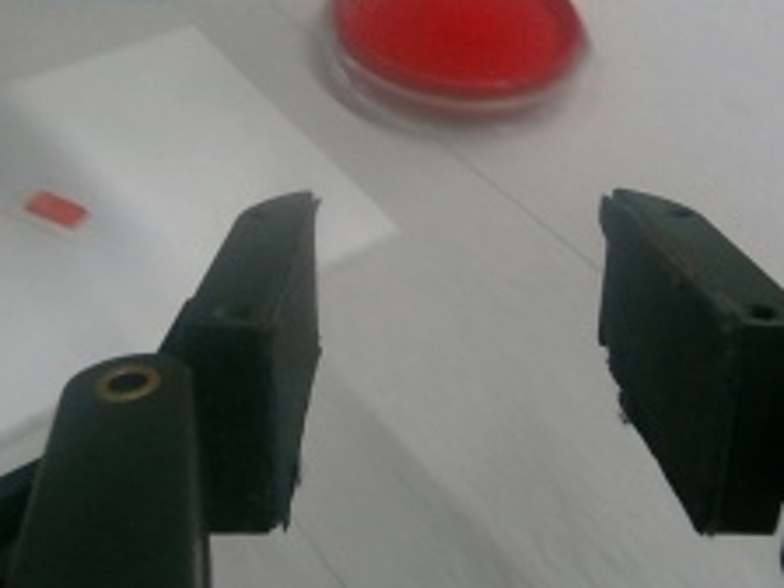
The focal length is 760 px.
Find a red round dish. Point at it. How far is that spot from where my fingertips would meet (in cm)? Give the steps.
Where the fingertips would meet: at (454, 253), depth ~ 11.2 cm
Red round dish: at (460, 26), depth ~ 22.6 cm
Ahead = object depth - fingertip depth = 22.6 - 11.2 = 11.4 cm
Right of the fingertips ~ 1.1 cm
Down from the fingertips ~ -6.1 cm
Straight-line distance = sqrt(ahead**2 + right**2 + down**2) = sqrt(11.4**2 + 1.1**2 + (-6.1)**2) = 13.0 cm
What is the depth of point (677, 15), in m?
0.265
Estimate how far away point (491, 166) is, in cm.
20.4
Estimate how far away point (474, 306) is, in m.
0.172
